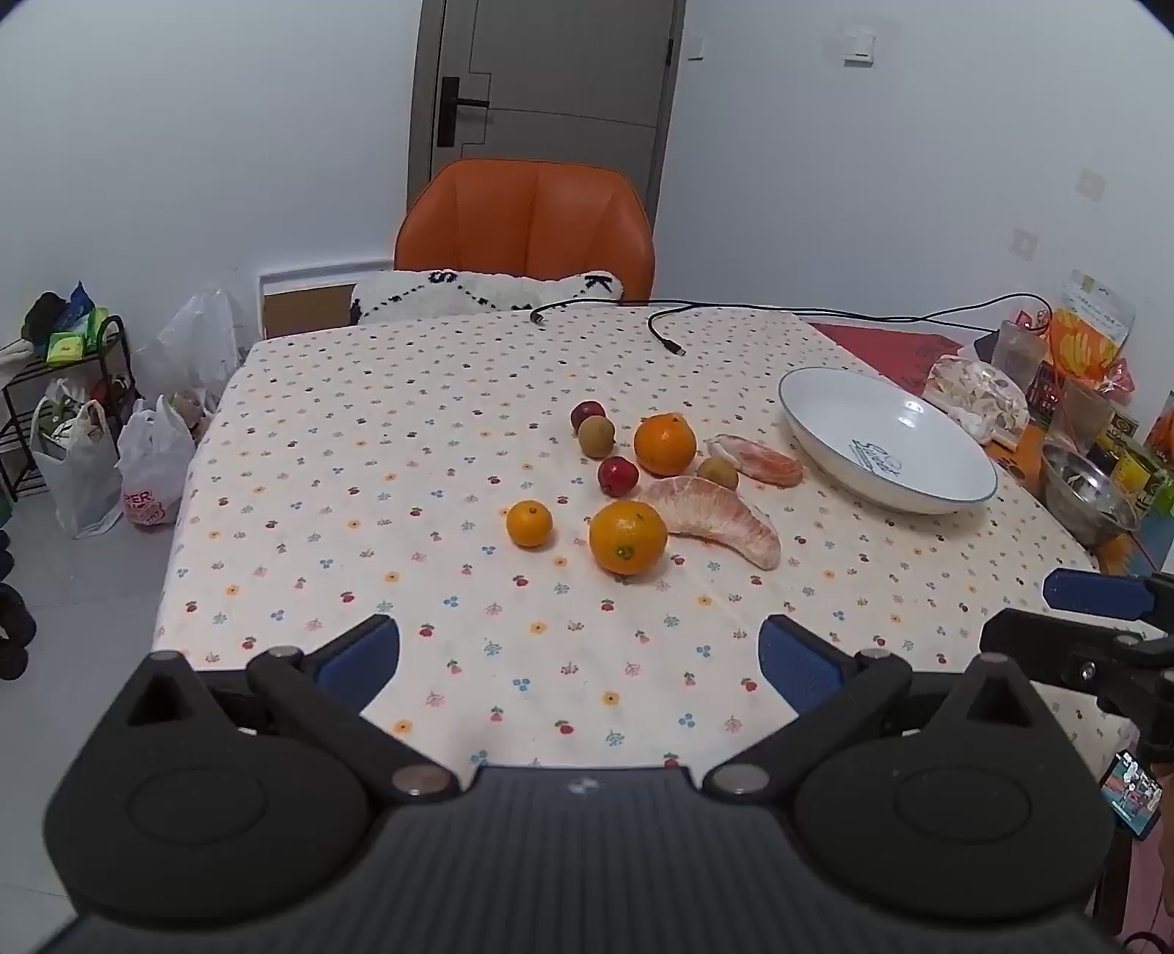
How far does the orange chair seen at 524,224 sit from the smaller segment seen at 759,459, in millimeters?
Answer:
approx. 801mm
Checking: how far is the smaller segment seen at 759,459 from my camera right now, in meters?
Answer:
approx. 0.368m
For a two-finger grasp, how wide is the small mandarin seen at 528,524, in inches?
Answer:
approx. 1.0in
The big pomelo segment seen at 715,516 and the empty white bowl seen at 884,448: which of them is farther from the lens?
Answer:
the empty white bowl
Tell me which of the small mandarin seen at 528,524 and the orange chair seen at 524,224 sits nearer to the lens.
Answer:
the small mandarin
